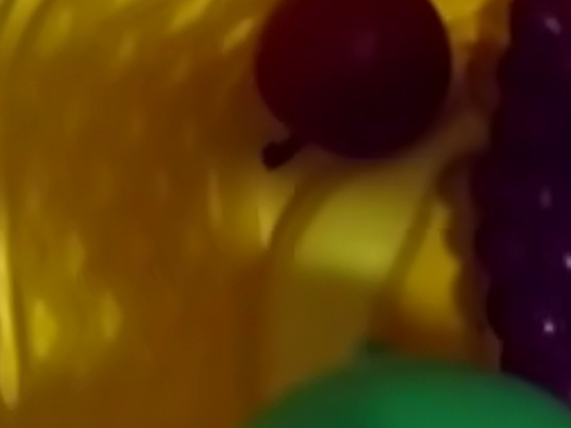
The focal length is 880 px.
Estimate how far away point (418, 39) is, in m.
0.222
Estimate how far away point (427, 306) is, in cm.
23.7
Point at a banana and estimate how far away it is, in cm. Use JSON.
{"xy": [345, 257], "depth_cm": 23.9}
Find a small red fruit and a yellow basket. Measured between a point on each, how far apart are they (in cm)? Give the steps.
Small red fruit: at (352, 60), depth ~ 21.8 cm
Yellow basket: at (82, 247), depth ~ 19.6 cm
Offset across the image ~ 7.8 cm
Depth offset = 21.8 - 19.6 = 2.2 cm
Total distance = sqrt(offset across the image**2 + depth offset**2) = sqrt(7.8**2 + 2.2**2) = 8.1 cm
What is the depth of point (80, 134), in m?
0.195
